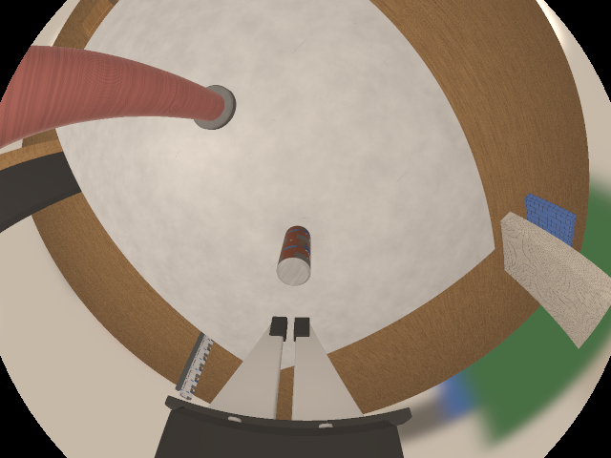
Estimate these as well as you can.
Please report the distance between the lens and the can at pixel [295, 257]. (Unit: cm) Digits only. 30.2
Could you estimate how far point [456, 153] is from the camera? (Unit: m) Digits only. 0.346
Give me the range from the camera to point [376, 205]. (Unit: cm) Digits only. 40.0
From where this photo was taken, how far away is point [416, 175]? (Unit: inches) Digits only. 14.6
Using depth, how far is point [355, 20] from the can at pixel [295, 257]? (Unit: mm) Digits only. 471
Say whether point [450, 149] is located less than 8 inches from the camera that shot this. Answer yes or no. No.
